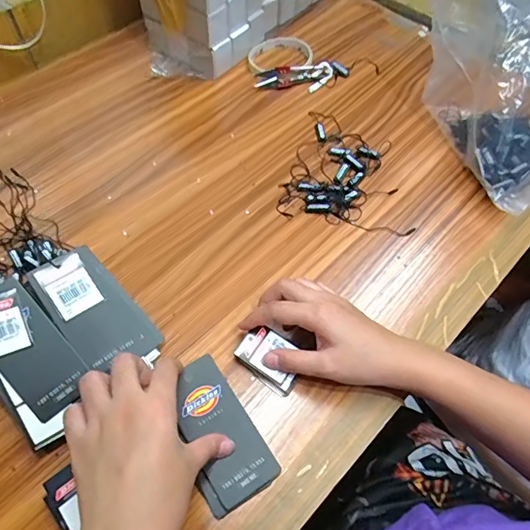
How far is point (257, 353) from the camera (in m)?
0.38
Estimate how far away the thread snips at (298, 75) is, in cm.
58.4
